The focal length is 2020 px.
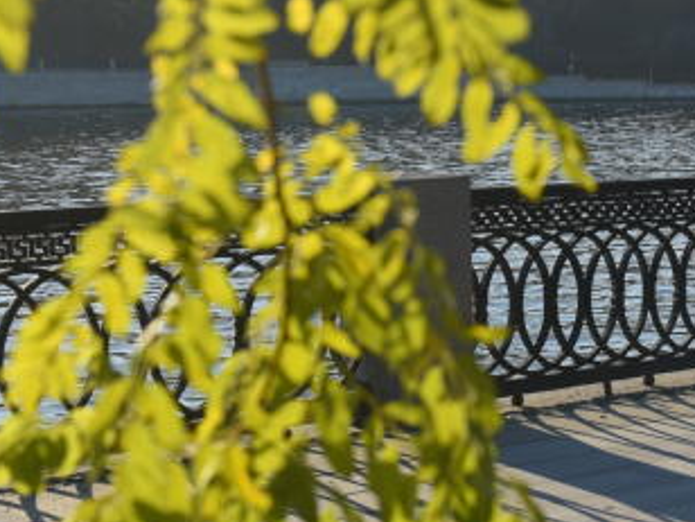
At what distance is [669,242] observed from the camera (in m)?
10.8

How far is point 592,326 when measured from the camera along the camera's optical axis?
10.0 metres

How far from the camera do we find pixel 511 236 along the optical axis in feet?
31.8

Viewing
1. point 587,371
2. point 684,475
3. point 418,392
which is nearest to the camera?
point 418,392

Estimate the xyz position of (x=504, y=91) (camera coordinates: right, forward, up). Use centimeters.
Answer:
(12, 156, 13)

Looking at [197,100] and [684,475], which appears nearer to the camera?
[197,100]

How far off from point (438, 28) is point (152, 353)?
2.11ft

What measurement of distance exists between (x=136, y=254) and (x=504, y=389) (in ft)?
25.0

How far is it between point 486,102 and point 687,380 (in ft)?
29.1

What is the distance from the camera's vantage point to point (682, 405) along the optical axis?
31.6 ft

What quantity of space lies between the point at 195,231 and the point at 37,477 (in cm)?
45

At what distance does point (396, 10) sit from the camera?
147 centimetres

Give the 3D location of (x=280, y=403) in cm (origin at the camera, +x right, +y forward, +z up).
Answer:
(-6, 193, -13)

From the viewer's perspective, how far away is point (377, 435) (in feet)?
6.20

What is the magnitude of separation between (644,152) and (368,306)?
176 ft

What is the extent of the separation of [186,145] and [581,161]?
33 cm

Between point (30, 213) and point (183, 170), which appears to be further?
point (30, 213)

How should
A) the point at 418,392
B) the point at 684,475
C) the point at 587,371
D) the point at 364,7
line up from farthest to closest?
the point at 587,371 → the point at 684,475 → the point at 418,392 → the point at 364,7

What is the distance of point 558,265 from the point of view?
1015 cm

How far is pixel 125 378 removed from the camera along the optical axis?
1.89m

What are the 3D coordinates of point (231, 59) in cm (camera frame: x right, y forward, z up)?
(-10, 173, 17)

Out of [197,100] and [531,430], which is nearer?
[197,100]

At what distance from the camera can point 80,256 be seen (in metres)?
1.95
